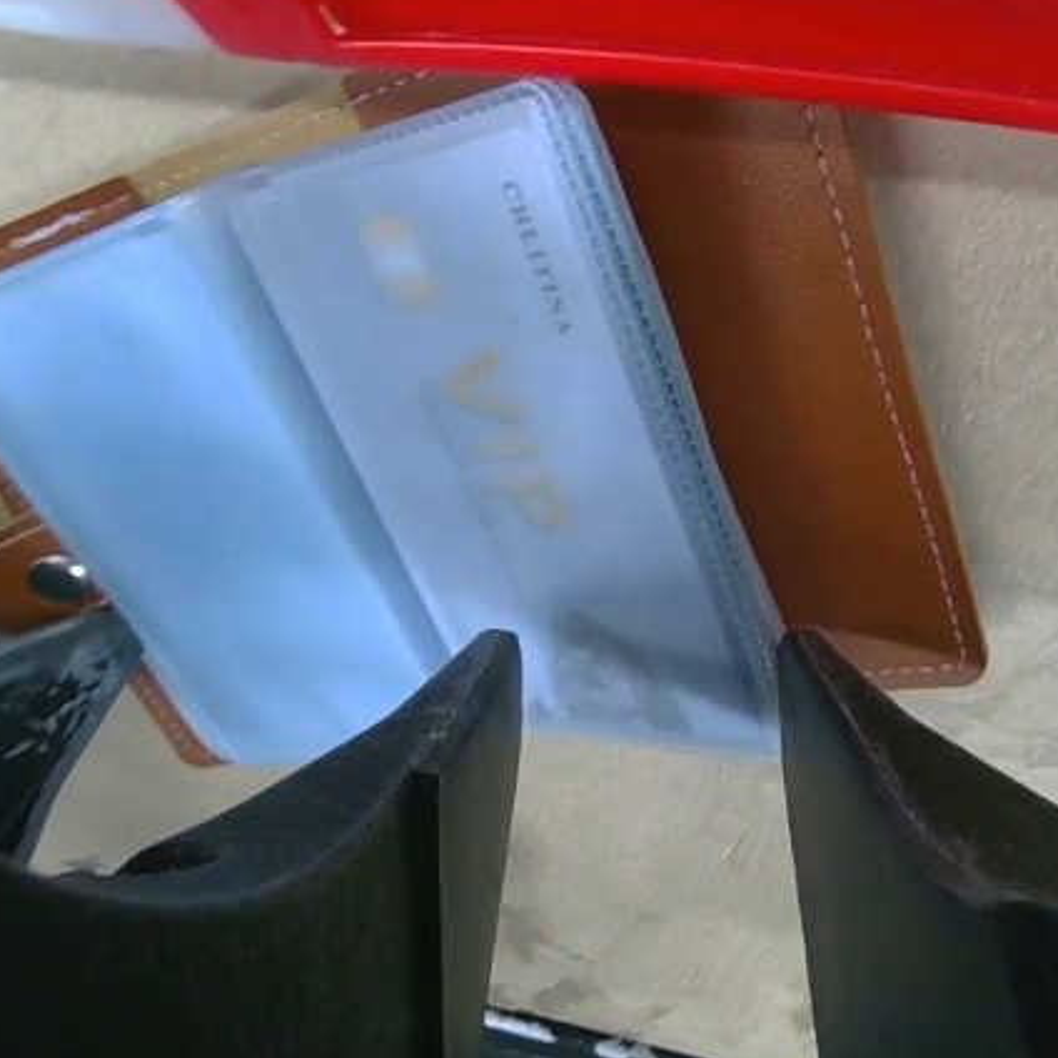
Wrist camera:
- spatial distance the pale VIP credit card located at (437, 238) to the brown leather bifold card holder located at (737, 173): 3.7cm.
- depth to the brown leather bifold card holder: 13.2cm.
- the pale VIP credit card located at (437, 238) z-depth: 13.2cm.
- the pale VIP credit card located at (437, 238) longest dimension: 9.3cm.
